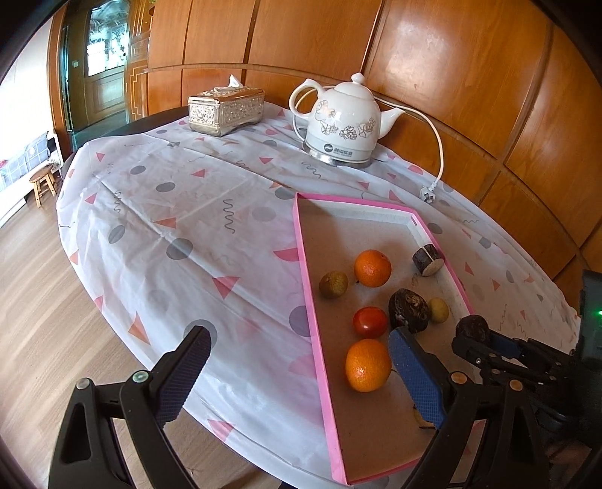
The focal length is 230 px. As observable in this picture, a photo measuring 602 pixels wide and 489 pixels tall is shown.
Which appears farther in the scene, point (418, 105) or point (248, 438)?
point (418, 105)

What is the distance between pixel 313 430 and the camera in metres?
0.139

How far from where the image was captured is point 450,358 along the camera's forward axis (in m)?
0.189

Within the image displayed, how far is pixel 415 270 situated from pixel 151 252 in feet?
1.013

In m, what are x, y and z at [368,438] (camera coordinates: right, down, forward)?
(0.054, 0.136, 0.134)

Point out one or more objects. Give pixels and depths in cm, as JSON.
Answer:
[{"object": "silver tissue box", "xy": [226, 109], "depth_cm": 40.4}, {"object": "pink-rimmed tray", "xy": [307, 271], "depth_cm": 19.5}, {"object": "white electric kettle", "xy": [341, 126], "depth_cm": 36.2}]

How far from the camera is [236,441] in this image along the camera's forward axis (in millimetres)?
140

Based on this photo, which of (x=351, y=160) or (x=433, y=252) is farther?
(x=351, y=160)

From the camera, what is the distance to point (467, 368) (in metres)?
0.183

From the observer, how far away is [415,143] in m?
0.441

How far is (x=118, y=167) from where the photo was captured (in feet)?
1.010

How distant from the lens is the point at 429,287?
0.250m

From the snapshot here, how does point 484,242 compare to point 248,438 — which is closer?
point 248,438

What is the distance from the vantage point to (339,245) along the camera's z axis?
0.264 m

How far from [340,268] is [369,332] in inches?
3.21

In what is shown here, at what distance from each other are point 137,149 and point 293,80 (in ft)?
1.445

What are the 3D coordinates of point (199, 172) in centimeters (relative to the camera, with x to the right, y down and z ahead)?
(-16.0, -14.5, 32.9)

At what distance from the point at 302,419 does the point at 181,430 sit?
4.35 inches
